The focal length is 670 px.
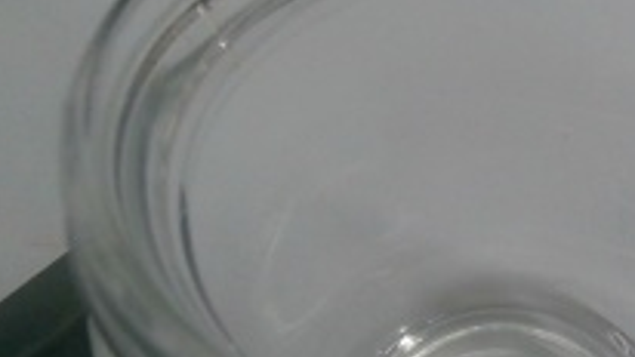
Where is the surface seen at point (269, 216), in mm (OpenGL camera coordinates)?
(-13, -11, -196)

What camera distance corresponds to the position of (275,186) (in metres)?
0.202

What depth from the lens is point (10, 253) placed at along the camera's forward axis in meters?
0.187

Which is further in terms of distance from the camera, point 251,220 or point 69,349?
point 251,220

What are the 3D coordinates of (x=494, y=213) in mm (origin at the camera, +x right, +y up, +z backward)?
(51, -10, -185)

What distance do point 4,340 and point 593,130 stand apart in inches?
6.85

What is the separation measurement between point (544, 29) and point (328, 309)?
0.124 m

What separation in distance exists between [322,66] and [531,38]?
0.236 feet

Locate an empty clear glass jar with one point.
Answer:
(553, 241)

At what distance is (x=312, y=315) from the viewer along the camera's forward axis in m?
0.175

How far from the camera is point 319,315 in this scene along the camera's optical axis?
175mm

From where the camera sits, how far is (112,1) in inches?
9.91

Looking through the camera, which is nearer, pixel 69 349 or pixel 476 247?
pixel 69 349

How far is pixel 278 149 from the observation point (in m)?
0.210

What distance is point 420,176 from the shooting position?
0.648 ft

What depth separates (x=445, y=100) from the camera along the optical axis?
21.3cm

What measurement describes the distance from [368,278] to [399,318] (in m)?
0.016
